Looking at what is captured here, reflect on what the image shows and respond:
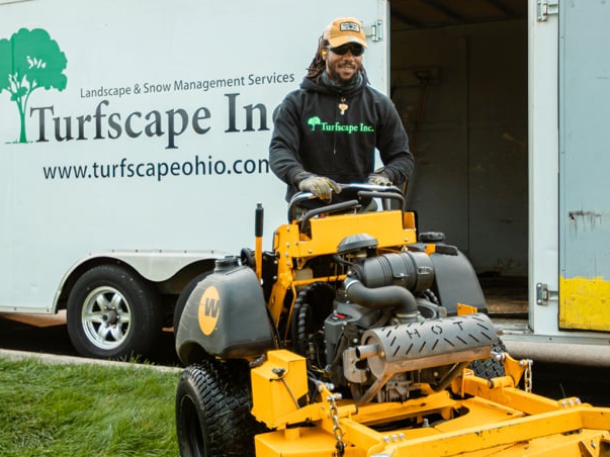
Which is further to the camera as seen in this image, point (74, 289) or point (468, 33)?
point (468, 33)

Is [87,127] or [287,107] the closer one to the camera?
[287,107]

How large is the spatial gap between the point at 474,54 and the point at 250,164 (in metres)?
4.11

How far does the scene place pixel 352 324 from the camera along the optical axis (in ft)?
10.4

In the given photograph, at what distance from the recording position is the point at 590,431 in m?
3.22

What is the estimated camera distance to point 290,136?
14.0ft

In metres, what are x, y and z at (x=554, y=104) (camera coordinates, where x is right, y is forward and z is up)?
(1.58, 5.80, 0.78)

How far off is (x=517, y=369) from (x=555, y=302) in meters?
2.10

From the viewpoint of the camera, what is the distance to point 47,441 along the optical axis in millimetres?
4537

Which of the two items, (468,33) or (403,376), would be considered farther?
(468,33)

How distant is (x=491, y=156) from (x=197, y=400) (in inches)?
271

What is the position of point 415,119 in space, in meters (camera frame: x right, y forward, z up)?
(1.24, 10.31, 1.22)

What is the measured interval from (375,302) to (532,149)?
311 cm

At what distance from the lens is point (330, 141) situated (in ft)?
14.2

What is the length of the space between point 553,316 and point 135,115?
3.60 m

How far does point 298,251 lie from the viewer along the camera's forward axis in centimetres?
357

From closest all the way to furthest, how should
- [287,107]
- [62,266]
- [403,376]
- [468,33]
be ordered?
1. [403,376]
2. [287,107]
3. [62,266]
4. [468,33]

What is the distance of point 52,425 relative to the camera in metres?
4.76

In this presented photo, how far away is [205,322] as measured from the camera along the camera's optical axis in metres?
3.67

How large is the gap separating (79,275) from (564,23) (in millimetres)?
4321

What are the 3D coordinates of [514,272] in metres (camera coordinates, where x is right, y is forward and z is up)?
(2.22, 9.72, -0.47)

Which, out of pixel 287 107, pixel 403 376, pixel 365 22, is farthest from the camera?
pixel 365 22

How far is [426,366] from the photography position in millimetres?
3019
